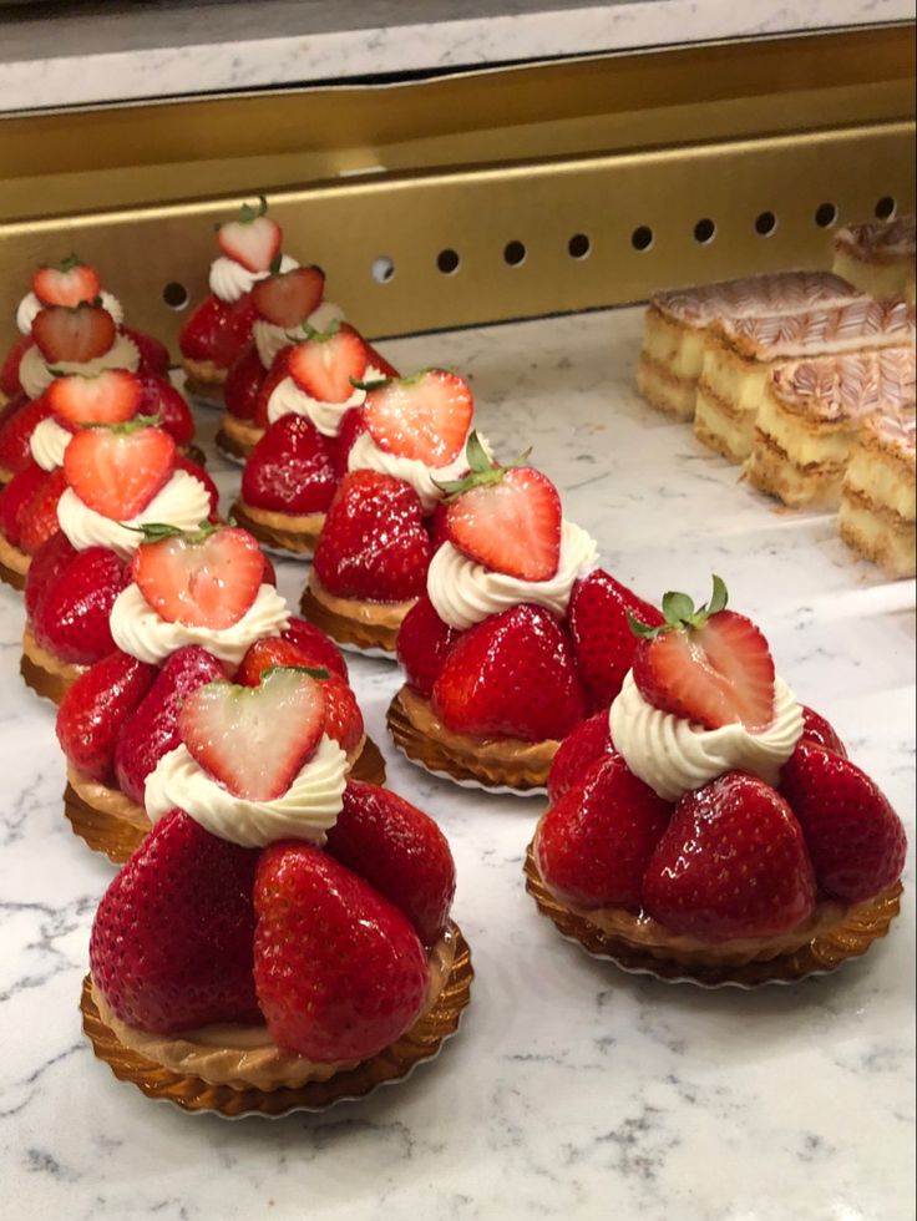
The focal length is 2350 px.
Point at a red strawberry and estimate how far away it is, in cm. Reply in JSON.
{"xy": [177, 932], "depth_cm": 53.3}
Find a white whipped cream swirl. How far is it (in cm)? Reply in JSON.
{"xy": [252, 815], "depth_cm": 52.9}
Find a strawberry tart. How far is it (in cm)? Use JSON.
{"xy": [273, 917], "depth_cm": 52.5}
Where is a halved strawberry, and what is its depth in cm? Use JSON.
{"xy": [254, 730], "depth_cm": 54.0}
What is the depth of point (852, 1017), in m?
0.586
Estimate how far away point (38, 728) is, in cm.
70.2
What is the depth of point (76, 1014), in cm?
58.7
